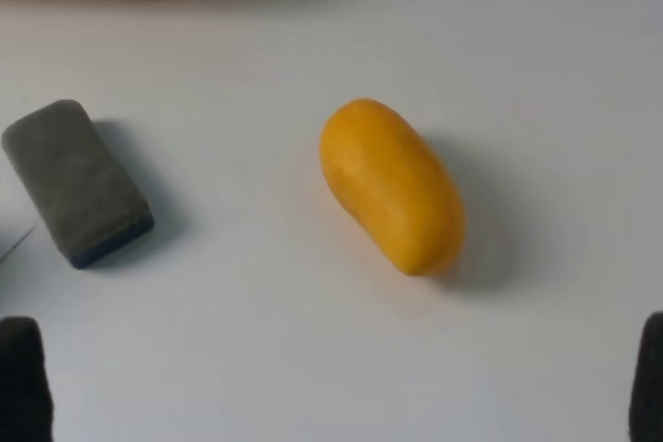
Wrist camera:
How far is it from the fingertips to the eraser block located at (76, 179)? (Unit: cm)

It's 35.4 centimetres.

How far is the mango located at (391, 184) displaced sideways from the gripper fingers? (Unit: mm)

Should be 45 millimetres to the right.

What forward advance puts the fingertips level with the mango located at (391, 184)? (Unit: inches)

Around 10.0 inches forward.

